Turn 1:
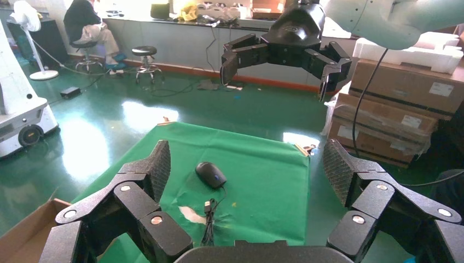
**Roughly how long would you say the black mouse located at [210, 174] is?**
around 9.6 centimetres

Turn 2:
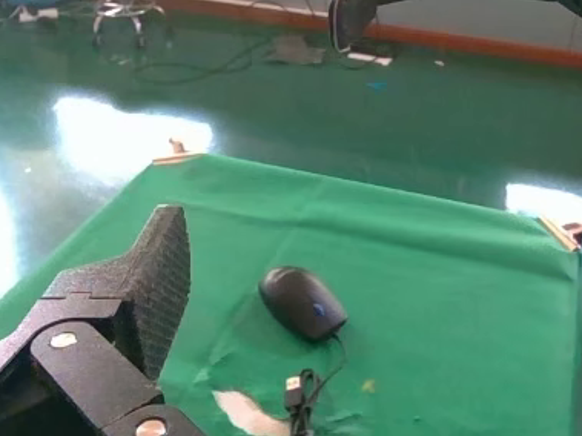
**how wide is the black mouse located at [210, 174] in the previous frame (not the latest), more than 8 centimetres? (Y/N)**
N

